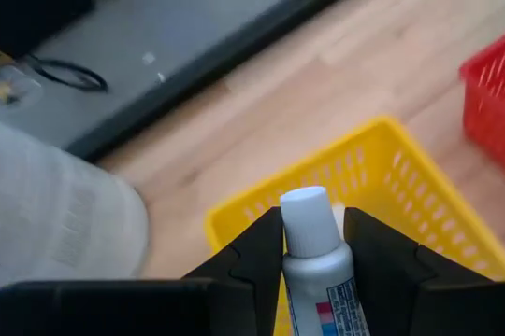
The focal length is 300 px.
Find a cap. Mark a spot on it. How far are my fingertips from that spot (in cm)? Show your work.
Where the fingertips would meet: pixel (315, 223), depth ≈ 11.0 cm
Cap: pixel (313, 239), depth ≈ 8.6 cm
Ahead = object depth − fingertip depth = 8.6 − 11.0 = -2.4 cm
Right of the fingertips ≈ -0.3 cm
Down from the fingertips ≈ 0.0 cm
Total distance = √(ahead² + right² + down²) = √((-2.4)² + (-0.3)² + 0.0²) = 2.4 cm
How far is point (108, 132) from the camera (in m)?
0.245
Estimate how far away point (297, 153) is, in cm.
21.9
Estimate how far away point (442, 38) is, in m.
0.229
